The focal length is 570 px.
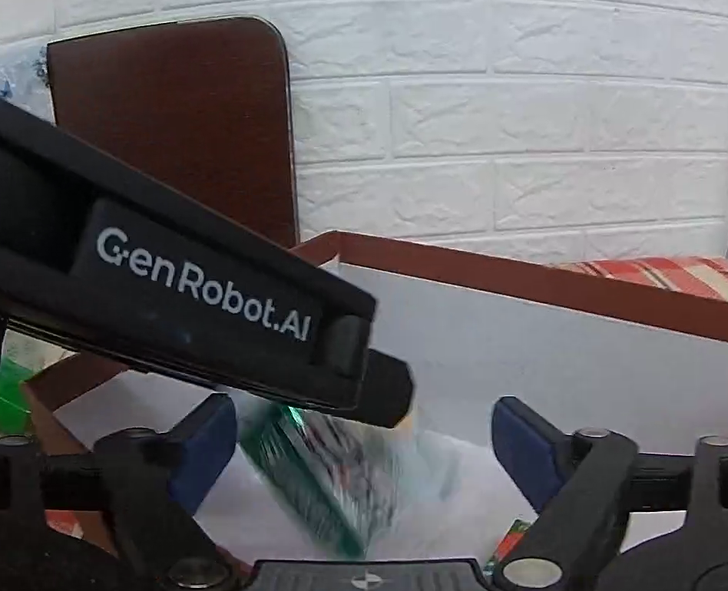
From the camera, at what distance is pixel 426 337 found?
28.3 cm

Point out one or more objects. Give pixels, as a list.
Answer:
- packet (325, 481)

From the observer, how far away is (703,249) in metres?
0.56

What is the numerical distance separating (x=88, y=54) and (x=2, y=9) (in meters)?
0.12

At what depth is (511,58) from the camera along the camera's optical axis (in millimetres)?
471

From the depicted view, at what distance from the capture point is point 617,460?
85 millimetres

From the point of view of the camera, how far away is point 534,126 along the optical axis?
497 millimetres

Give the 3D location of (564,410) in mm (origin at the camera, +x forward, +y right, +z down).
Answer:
(248, 92, 53)

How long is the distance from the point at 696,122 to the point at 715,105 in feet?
0.11

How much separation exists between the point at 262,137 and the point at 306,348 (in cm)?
41.5

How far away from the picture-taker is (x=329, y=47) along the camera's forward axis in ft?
1.49

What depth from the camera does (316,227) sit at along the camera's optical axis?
51.5 centimetres

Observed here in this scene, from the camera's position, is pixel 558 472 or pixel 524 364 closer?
pixel 558 472

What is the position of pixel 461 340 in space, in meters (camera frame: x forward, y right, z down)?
(0.272, 0.047, 0.022)

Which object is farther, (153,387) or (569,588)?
(153,387)

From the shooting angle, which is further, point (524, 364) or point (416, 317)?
point (416, 317)

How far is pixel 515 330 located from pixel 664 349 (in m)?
0.07

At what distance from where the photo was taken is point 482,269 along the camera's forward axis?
25.6 cm
